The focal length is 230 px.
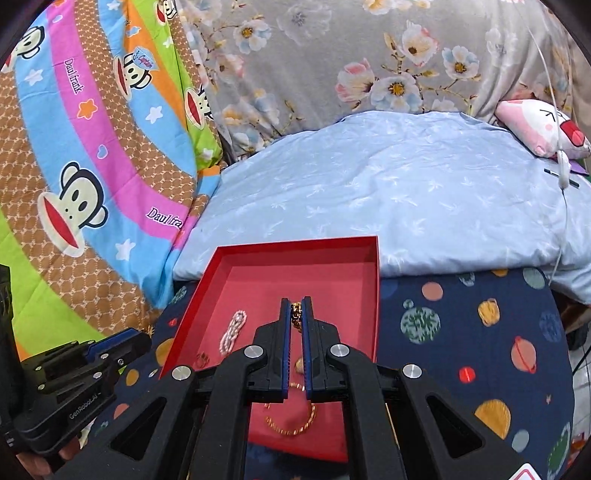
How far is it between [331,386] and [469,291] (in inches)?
11.34

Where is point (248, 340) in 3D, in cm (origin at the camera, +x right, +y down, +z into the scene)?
(-6.1, 12.9, 27.7)

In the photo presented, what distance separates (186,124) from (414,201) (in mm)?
818

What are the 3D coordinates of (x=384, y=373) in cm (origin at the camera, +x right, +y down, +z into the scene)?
(3.2, 4.7, 6.9)

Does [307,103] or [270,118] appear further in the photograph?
[270,118]

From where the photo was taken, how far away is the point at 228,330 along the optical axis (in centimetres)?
28.1

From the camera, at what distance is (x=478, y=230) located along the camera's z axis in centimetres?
28.1

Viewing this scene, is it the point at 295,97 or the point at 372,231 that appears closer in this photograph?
the point at 372,231

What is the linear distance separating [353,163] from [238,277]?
44.7 cm

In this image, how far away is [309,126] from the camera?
0.982m

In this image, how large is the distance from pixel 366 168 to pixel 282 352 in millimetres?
552

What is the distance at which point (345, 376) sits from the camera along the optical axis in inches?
2.59

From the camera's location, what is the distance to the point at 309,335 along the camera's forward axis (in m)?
0.088

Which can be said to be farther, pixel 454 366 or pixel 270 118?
pixel 270 118

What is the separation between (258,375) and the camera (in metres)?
0.069

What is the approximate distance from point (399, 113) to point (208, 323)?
38.87 inches

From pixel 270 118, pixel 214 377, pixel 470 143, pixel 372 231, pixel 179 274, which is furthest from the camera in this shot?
pixel 270 118

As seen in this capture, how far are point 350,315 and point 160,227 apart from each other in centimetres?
49.0

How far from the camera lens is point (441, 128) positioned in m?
0.667

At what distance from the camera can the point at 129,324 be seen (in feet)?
1.128

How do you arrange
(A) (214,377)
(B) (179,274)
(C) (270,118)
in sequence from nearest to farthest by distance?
(A) (214,377) < (B) (179,274) < (C) (270,118)

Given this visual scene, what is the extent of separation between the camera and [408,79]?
0.692 metres

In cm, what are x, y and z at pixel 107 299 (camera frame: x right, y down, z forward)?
(-38.7, 11.7, 35.1)
